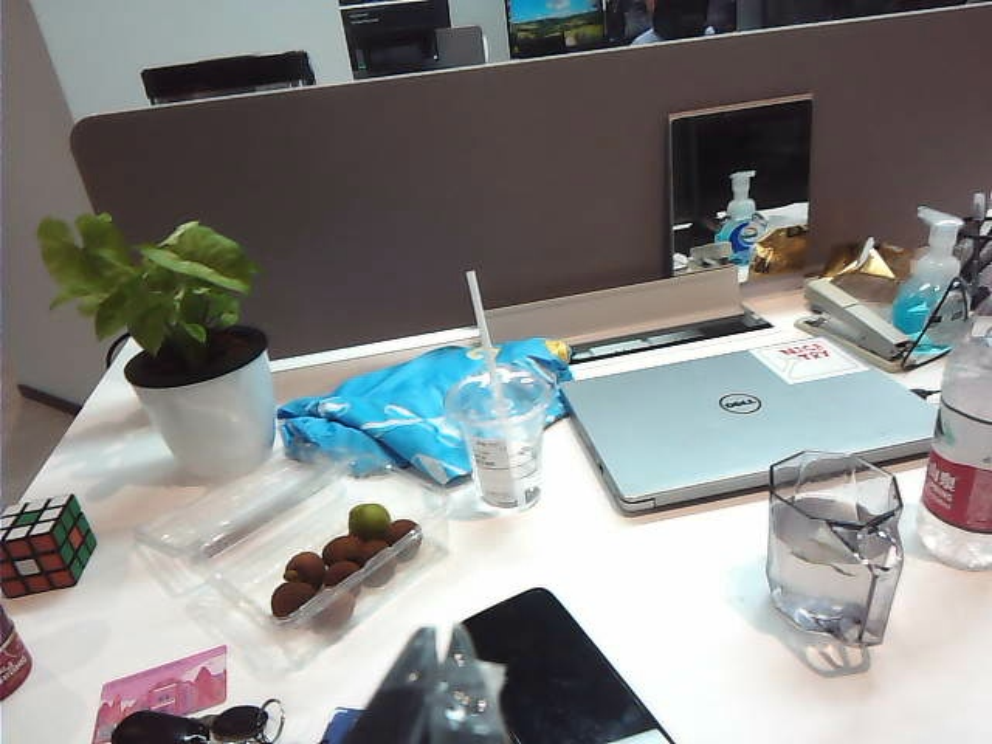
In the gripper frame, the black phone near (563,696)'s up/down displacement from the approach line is 31.5cm down.
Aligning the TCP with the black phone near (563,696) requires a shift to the right.
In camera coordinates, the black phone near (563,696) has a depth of 44.6cm.
